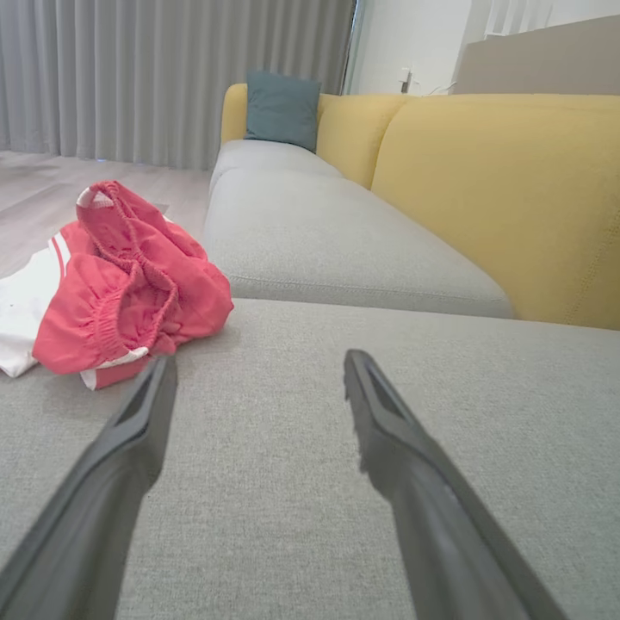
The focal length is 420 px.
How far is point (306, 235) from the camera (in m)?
0.78
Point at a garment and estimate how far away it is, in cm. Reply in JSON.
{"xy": [118, 294], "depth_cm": 30.7}
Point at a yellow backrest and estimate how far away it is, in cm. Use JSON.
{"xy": [604, 196], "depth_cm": 62.0}
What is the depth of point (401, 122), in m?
1.40
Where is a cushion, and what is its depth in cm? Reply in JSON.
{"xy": [282, 97], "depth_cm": 255.6}
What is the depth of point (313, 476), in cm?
26.2
